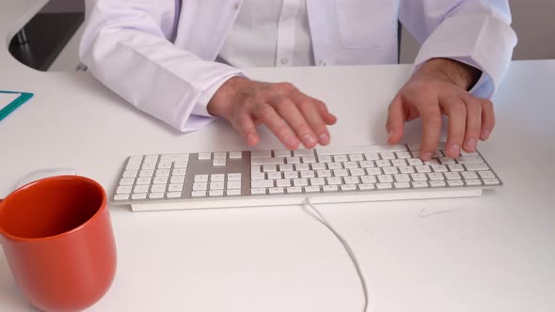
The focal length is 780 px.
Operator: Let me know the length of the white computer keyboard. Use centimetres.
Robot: About 42.0 centimetres.
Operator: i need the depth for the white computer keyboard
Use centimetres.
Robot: About 87.2 centimetres.
